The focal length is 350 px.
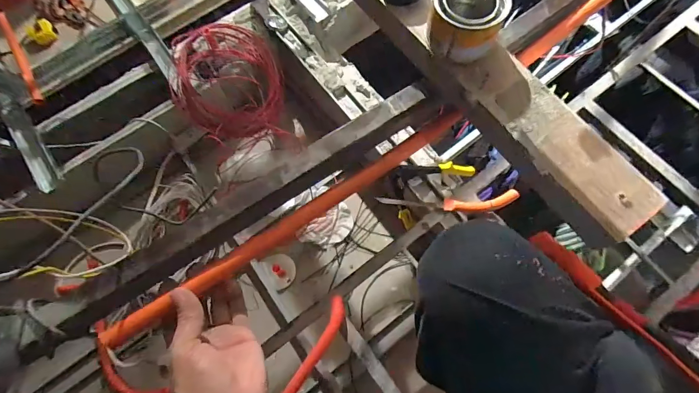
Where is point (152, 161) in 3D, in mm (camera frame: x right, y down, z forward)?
(-602, -106, 1066)

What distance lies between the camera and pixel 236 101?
3.429ft

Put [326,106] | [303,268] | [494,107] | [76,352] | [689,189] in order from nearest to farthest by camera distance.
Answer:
[494,107]
[76,352]
[689,189]
[303,268]
[326,106]

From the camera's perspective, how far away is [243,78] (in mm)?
1038

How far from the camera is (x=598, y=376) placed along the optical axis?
0.904 ft

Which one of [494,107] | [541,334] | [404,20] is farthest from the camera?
[404,20]

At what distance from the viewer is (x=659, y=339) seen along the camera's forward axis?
30.1 centimetres

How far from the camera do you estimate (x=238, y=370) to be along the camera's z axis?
0.968 feet

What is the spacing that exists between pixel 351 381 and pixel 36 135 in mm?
1020

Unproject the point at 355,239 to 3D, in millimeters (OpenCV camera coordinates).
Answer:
(16, 124, 1000)

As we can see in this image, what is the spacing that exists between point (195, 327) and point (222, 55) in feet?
2.959

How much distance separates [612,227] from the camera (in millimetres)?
292

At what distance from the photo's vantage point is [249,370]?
0.301 m

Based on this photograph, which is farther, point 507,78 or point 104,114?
point 104,114

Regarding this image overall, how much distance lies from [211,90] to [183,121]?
4.60 inches

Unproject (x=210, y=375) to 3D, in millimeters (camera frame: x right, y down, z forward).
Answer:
(-111, 142, 277)

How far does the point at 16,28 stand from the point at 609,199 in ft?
4.793

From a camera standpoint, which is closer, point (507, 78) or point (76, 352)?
point (507, 78)

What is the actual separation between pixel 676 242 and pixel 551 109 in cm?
95.5

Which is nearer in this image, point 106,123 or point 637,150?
point 637,150

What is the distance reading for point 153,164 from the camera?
1.068m

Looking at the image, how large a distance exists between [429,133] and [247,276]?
2.282ft

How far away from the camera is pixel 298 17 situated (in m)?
1.067
